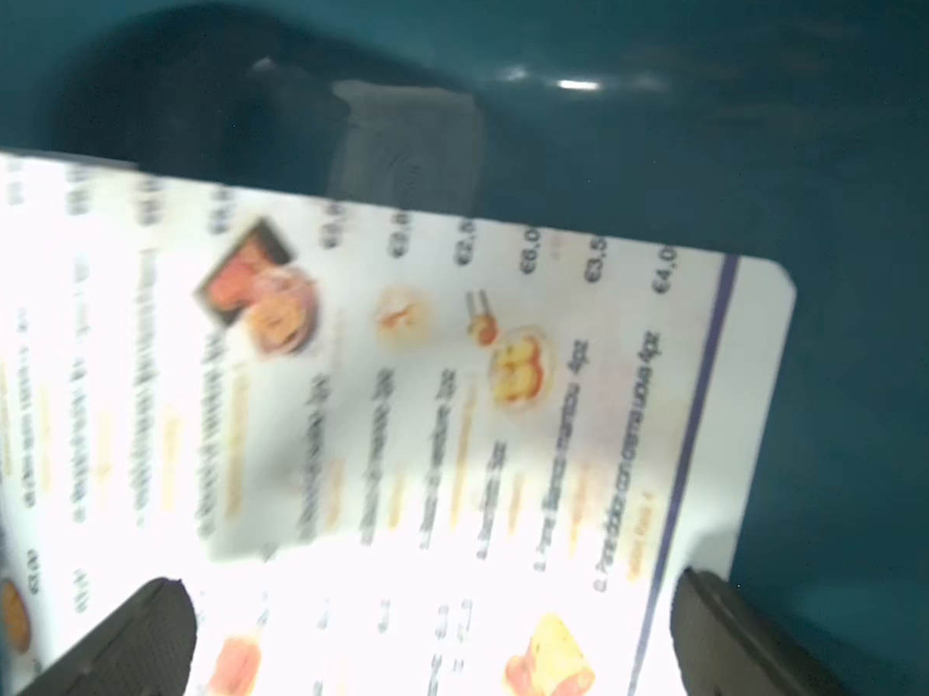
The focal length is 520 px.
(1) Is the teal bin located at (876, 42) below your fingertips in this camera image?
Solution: no
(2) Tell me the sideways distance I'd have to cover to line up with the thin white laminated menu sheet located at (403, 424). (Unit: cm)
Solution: left by 0.6 centimeters
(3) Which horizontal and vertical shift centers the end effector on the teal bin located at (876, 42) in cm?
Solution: right by 6.2 centimeters; up by 8.6 centimeters
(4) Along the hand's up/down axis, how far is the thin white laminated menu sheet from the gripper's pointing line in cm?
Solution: up by 2.6 centimeters
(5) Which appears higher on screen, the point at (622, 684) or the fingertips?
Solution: the fingertips
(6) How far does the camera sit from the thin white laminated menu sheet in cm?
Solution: 9.7 centimeters
